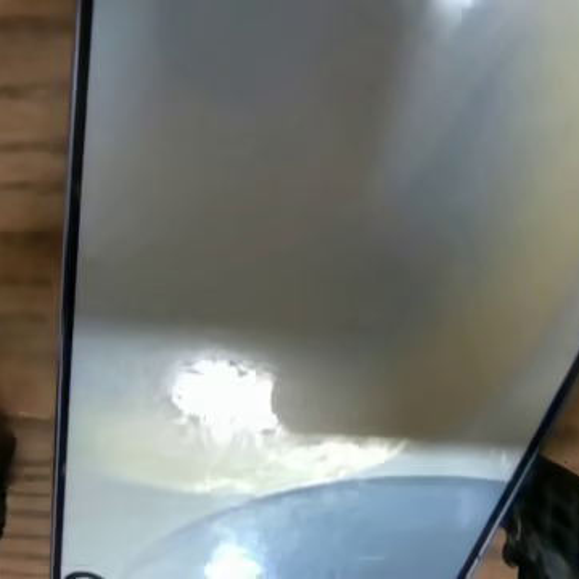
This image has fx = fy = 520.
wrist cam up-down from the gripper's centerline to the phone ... 0.05 m up
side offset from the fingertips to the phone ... 0.02 m right
